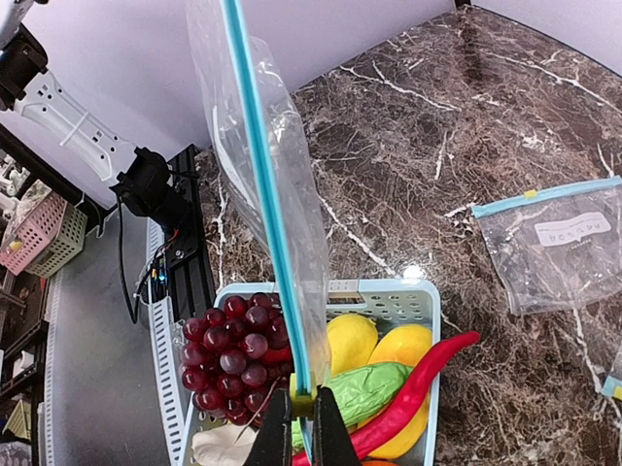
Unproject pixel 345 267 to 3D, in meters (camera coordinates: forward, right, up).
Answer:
(0.374, 0.049, -0.038)

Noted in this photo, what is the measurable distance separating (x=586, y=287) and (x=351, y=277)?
0.252 m

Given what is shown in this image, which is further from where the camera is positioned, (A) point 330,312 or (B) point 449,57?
(B) point 449,57

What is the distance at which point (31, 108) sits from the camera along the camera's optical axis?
30.6 cm

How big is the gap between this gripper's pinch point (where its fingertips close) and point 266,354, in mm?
165

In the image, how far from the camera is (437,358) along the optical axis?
19.5 centimetres

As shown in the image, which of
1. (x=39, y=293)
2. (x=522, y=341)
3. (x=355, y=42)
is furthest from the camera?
(x=39, y=293)

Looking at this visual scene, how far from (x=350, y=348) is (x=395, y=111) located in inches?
14.29

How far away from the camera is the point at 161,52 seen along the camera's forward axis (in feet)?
1.715

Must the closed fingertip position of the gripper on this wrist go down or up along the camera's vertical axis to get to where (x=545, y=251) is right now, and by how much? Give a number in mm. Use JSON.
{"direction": "up", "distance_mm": 34}

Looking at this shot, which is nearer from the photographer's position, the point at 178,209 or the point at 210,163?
the point at 178,209

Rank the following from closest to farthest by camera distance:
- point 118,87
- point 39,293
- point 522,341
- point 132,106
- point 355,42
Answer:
point 522,341
point 118,87
point 132,106
point 355,42
point 39,293

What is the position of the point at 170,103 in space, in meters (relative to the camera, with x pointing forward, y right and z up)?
(0.602, -0.265, 0.263)

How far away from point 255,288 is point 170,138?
495 millimetres

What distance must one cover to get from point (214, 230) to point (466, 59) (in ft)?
1.667

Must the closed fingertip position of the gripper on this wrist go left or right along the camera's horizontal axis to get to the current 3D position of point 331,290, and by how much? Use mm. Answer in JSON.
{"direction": "right", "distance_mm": 24}

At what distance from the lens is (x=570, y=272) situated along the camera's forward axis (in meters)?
0.246

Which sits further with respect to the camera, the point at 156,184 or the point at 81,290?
the point at 81,290

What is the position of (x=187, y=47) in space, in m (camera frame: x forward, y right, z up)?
(0.533, -0.216, 0.350)

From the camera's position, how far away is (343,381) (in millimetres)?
220

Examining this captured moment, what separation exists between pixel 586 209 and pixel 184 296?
0.526 metres

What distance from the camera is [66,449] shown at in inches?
15.79

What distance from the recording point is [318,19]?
22.46 inches

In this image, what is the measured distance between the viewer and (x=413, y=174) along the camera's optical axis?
0.398 m

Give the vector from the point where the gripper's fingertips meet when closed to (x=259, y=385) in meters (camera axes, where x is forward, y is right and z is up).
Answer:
(0.144, -0.034, -0.065)

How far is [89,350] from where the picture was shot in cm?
49.7
